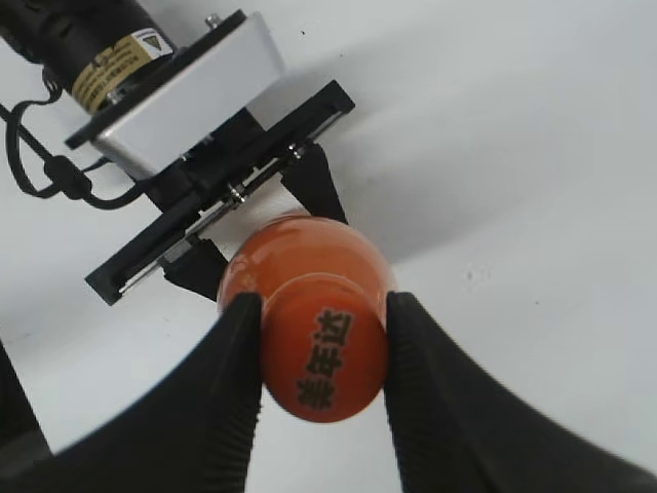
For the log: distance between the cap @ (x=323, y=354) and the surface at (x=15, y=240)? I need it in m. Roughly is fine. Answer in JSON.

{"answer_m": 0.30}

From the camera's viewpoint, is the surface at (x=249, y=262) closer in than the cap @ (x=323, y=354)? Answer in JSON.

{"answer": false}

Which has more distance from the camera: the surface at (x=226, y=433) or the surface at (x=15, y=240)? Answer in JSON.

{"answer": "surface at (x=15, y=240)"}

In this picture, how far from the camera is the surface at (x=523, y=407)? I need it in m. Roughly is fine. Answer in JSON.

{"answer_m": 0.07}

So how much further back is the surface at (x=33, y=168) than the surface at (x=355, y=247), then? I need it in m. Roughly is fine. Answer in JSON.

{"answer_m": 0.16}

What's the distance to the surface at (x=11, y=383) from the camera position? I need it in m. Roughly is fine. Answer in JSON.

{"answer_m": 0.34}

